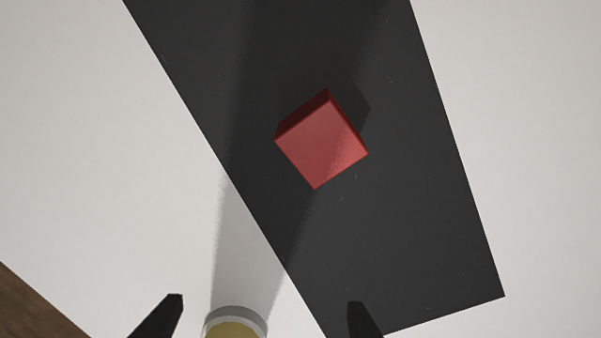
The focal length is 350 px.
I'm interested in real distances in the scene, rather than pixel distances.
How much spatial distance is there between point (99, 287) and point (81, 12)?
1.124 ft

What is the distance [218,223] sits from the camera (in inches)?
16.89

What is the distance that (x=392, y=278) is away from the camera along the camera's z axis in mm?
455

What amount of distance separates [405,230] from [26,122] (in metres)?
0.447

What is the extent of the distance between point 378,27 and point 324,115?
109mm

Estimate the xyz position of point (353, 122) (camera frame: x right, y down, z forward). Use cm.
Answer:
(5.7, -5.0, 37.6)

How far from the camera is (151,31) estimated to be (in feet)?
1.128

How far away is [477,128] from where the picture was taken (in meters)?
0.377

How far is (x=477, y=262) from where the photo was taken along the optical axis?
443 millimetres

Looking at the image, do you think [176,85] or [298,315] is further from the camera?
[298,315]

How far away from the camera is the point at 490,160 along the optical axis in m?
0.391

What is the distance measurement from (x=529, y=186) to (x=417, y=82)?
185 millimetres

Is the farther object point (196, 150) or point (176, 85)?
point (196, 150)

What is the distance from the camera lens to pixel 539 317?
0.478 m

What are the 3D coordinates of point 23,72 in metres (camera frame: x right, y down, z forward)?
(-0.287, -0.100, 0.363)

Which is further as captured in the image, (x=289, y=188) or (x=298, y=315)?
(x=298, y=315)

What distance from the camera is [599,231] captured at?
424 mm
